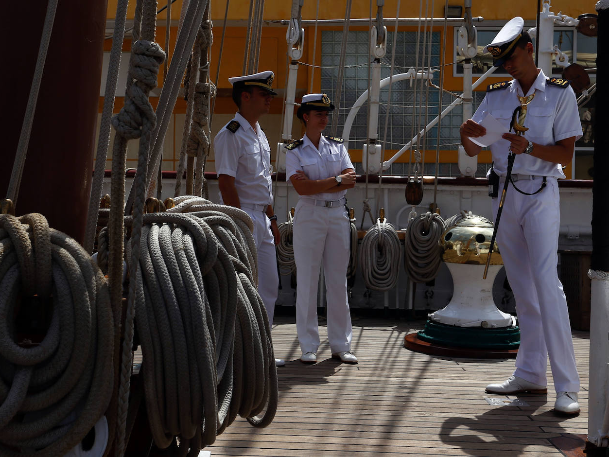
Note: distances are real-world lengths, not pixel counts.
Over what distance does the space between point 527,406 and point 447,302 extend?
9.02 feet

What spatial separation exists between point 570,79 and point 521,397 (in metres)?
3.64

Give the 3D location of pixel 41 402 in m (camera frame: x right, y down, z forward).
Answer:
(-0.46, 0.30, 1.14)

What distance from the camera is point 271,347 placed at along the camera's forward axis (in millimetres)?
1737

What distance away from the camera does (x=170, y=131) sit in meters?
12.2

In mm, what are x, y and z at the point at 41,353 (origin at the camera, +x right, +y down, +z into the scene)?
(-456, 216, 1144)

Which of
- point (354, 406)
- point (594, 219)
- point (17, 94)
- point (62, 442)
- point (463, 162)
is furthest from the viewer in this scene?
point (463, 162)

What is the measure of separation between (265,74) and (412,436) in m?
2.09

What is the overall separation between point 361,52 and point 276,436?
9.74 m

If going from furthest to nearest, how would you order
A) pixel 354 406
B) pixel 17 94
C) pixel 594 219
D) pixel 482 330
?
1. pixel 482 330
2. pixel 354 406
3. pixel 594 219
4. pixel 17 94

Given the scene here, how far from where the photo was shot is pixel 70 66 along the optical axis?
5.70 feet

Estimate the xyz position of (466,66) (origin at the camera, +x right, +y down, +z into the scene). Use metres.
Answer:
(1.48, -1.48, 5.99)

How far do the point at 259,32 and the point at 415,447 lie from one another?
2482 mm

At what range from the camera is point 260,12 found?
12.6 ft

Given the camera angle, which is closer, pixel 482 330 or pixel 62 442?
pixel 62 442

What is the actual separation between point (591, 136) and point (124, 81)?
28.0 ft

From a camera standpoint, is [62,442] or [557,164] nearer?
[62,442]

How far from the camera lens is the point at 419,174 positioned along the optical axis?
722 centimetres

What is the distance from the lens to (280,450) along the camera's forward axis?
7.34ft

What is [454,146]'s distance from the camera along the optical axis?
11373 mm

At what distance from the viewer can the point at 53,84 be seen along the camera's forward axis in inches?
67.0

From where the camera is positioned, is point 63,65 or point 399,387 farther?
point 399,387

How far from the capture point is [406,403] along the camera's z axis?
9.40 ft
